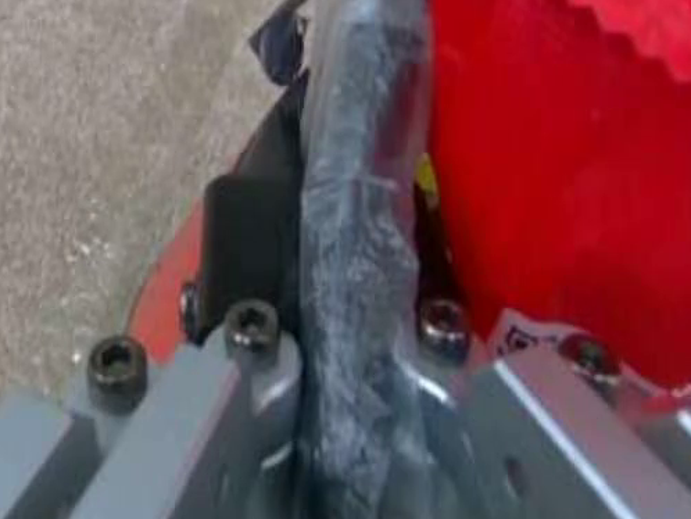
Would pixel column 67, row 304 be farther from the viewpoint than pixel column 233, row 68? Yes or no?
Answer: no
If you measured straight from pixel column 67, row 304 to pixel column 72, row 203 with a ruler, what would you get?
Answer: 5.1 centimetres
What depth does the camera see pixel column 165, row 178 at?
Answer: 44.0 centimetres
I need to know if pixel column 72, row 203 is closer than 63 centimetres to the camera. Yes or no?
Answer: yes
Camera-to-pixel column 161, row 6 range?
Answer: 48.5 centimetres
